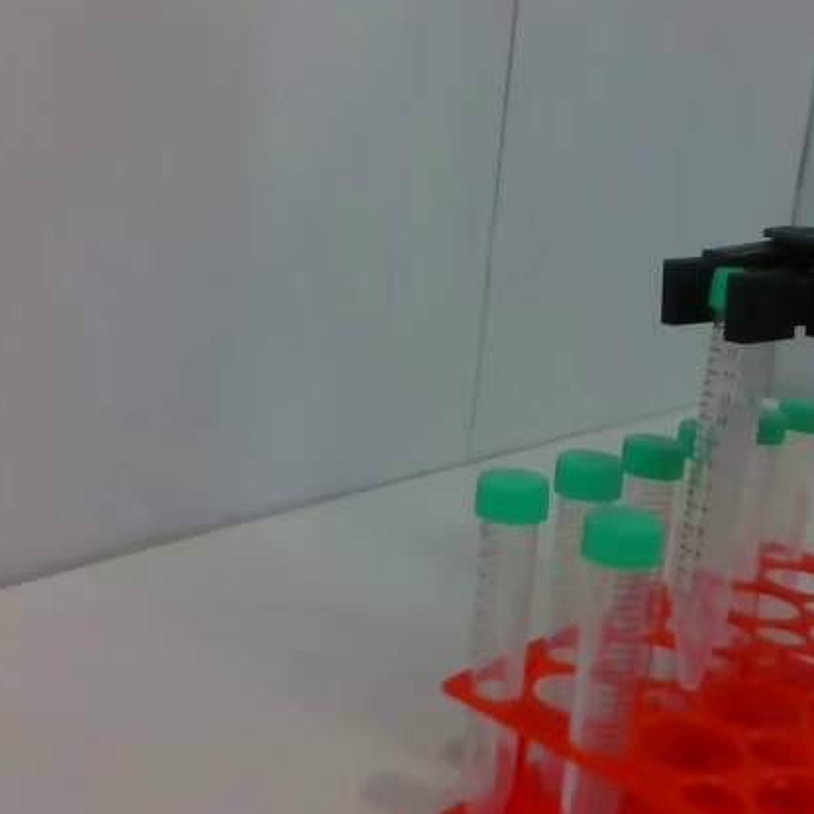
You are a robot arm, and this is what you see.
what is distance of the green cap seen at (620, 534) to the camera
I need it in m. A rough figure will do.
That's 0.31 meters.

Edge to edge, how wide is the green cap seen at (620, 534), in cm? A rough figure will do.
I'd say 2 centimeters.

